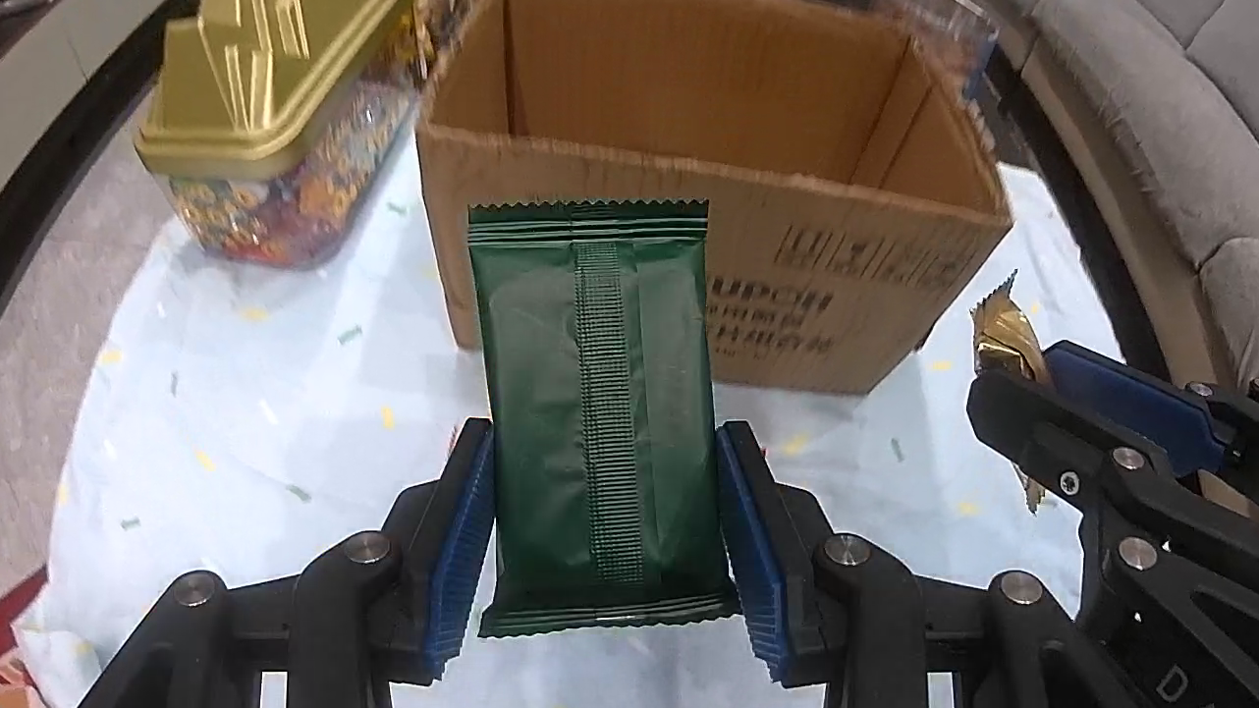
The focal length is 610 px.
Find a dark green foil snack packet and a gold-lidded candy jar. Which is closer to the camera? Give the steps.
Dark green foil snack packet: pixel (588, 291), depth ≈ 12.5 cm
Gold-lidded candy jar: pixel (288, 91), depth ≈ 27.6 cm
Comparison: 12.5 < 27.6
Closer to the camera: dark green foil snack packet
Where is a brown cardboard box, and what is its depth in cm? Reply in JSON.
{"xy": [675, 65], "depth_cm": 32.1}
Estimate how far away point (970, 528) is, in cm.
26.8
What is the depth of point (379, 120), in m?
0.376
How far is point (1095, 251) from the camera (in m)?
0.954
